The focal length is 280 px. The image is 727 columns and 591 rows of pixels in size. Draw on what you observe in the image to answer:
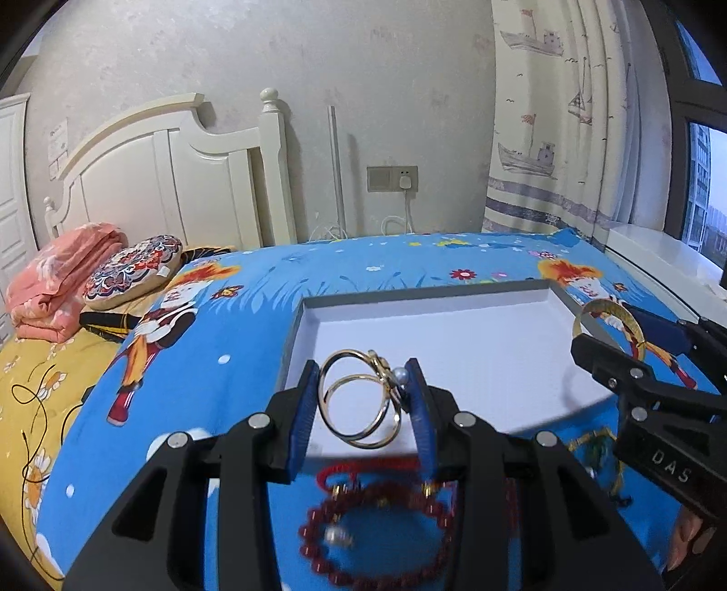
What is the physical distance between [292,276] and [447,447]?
0.35m

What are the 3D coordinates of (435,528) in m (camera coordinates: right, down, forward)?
(0.042, 0.130, 0.116)

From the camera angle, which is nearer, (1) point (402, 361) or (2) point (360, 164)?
(1) point (402, 361)

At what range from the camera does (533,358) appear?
0.724ft

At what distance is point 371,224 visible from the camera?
97.4 centimetres

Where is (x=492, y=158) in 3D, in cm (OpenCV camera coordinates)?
(37.1, -40.3, 66.8)

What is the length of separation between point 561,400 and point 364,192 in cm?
88.1

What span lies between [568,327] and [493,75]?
38.11 inches

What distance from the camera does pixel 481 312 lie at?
286 mm

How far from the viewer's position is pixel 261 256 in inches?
17.71

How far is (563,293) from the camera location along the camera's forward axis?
0.26 metres

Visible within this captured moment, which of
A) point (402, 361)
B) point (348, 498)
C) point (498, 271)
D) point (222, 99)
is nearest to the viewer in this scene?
point (348, 498)

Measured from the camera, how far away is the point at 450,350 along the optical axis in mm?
243

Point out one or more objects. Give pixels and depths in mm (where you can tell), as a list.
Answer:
- blue cartoon sheet (226, 328): 296 mm
- pearl (358, 404): 201 mm
- shallow white tray (427, 294): 285 mm
- red cord bracelet (368, 468)
- dark red bead bracelet (376, 546)
- round cushion (132, 270): 555 mm

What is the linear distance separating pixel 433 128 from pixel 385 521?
1.00 m

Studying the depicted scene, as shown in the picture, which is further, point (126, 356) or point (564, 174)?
point (564, 174)

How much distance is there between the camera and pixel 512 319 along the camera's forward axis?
0.27 m

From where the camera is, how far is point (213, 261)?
0.46 metres
